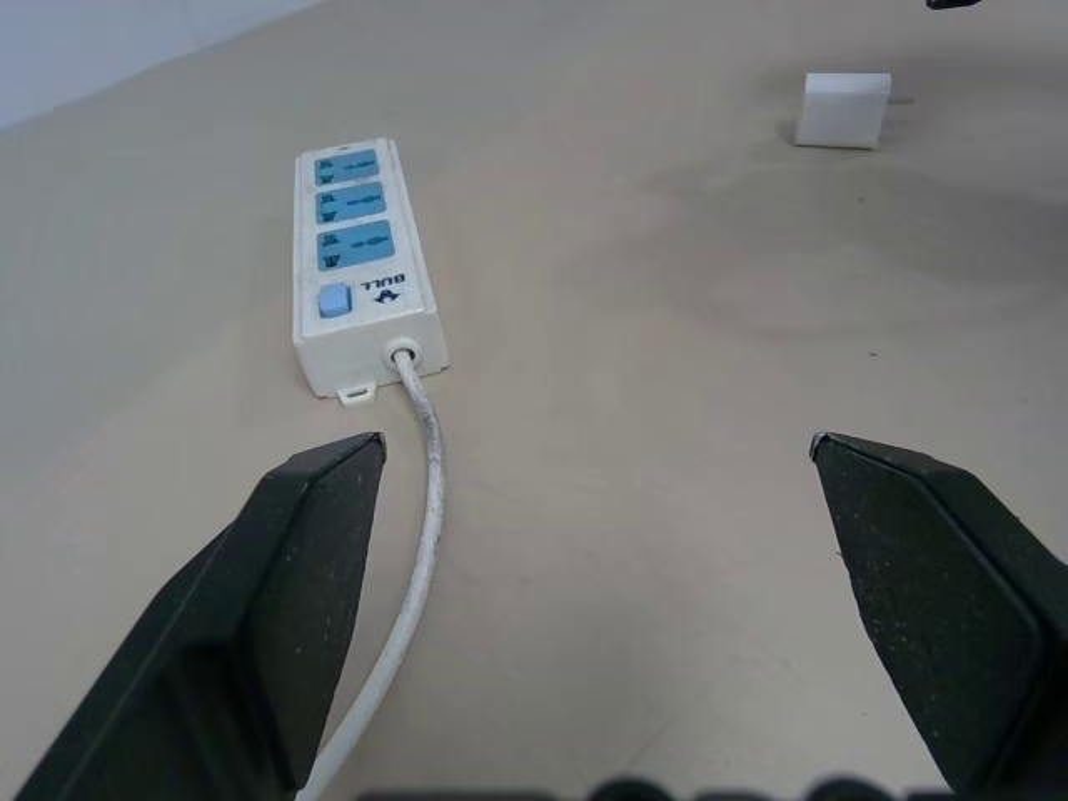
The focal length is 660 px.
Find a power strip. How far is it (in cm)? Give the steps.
Pixel: (364, 307)
Endpoints: (294, 287), (423, 255)
Size in the image = √((423 − 294)² + (287 − 255)²) = 133 px
True size ≈ 5.2 cm
Distance from the camera = focal length × true size ÷ size in the image = 660 × 5.2 ÷ 133 = 25.8 cm
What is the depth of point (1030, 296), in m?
0.264
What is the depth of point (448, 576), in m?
0.204
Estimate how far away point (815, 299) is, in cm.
27.7
